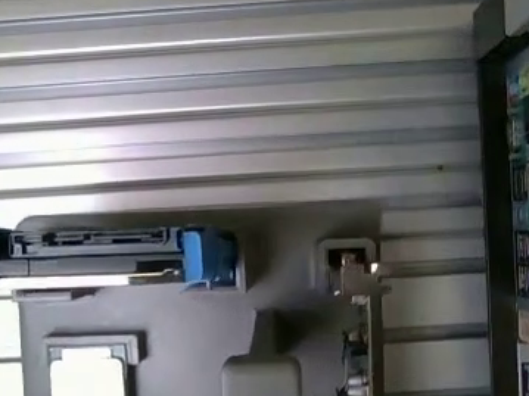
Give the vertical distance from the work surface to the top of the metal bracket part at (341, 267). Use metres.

approx. 0.126 m

